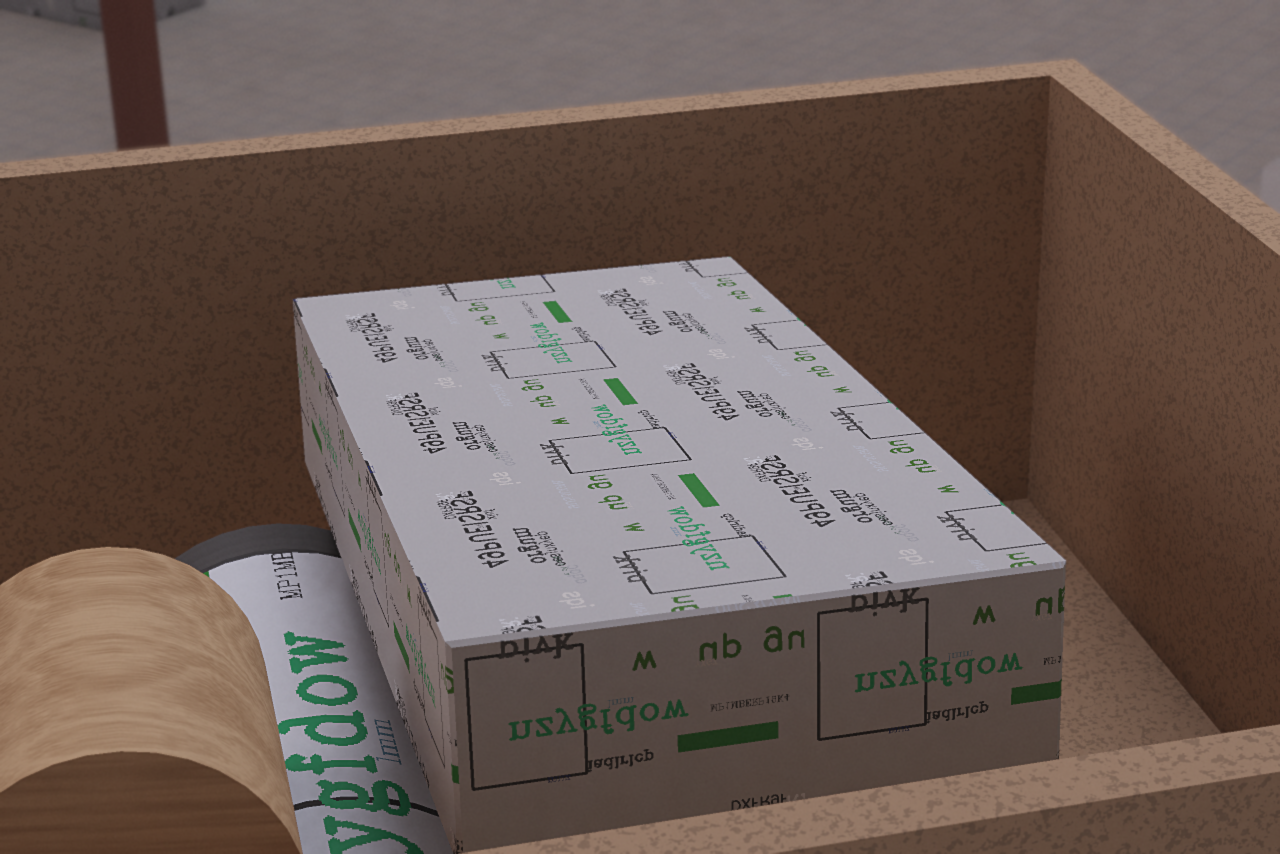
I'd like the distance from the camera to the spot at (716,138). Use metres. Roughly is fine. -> Maybe 0.59 m.
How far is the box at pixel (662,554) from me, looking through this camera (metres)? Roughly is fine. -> Somewhere near 0.39 m.
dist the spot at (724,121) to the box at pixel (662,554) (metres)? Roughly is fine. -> About 0.22 m apart.
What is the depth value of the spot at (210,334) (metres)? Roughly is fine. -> It's roughly 0.58 m from the lens.
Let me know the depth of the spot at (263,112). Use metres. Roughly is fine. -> It's roughly 3.38 m from the lens.
